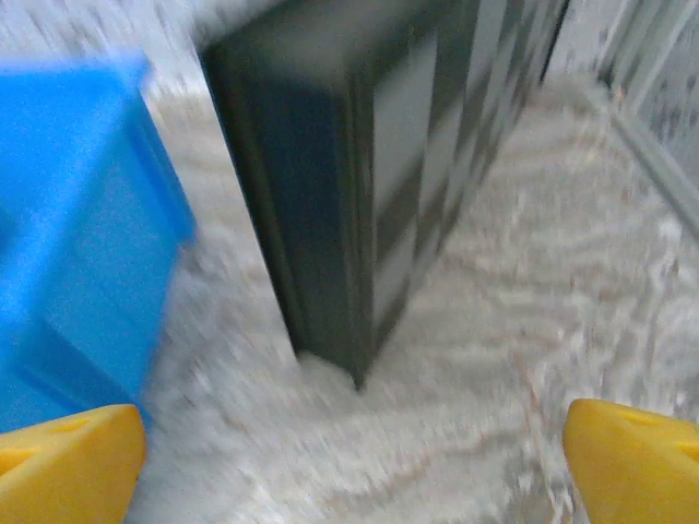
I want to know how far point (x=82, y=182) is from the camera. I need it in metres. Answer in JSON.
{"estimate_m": 0.172}
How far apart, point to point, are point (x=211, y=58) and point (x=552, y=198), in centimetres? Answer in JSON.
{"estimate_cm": 27.6}
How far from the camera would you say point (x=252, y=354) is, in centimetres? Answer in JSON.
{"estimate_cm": 24.4}
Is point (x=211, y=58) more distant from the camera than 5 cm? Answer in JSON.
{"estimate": true}
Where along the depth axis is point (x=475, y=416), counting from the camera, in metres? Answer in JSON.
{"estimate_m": 0.218}
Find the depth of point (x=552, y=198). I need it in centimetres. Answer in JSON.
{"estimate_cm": 31.2}
